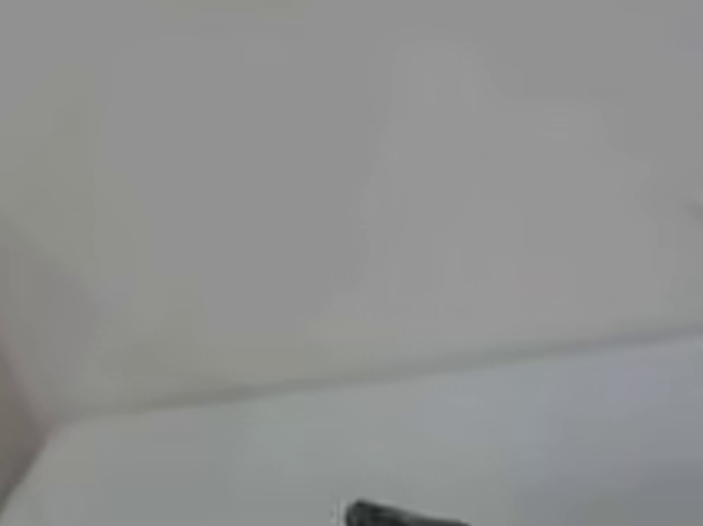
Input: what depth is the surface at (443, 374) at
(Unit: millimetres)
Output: Roughly 736 mm.
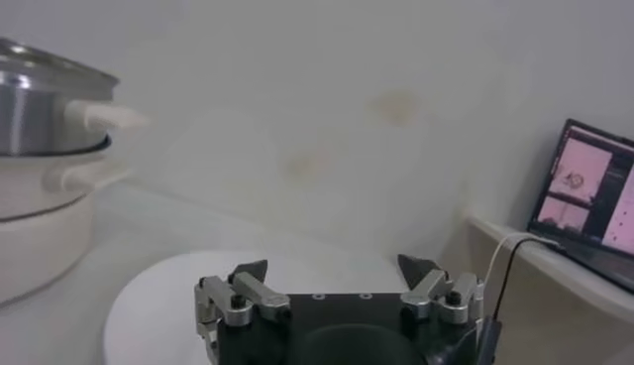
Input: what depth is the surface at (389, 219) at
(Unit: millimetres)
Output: Roughly 737 mm.
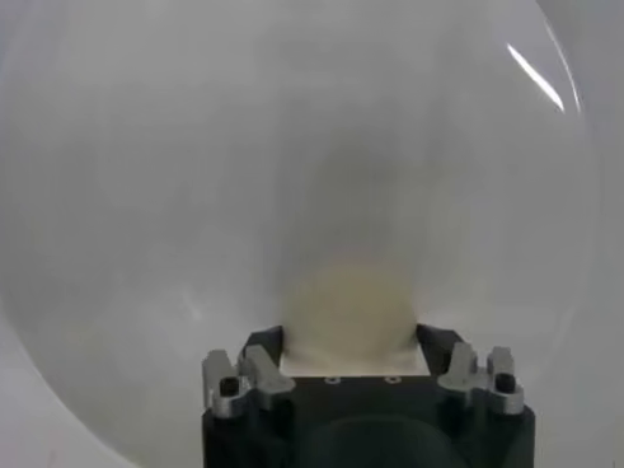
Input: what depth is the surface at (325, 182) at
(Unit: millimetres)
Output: Roughly 230 mm.
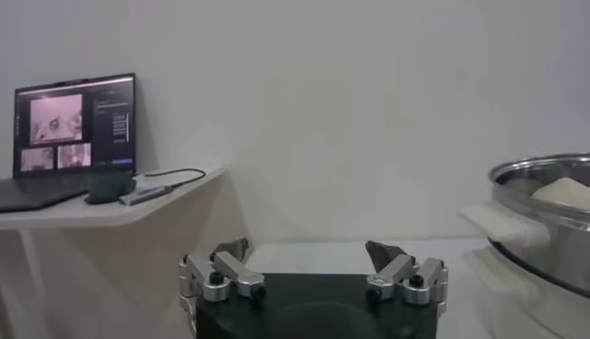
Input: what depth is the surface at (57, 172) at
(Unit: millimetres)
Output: Roughly 761 mm.
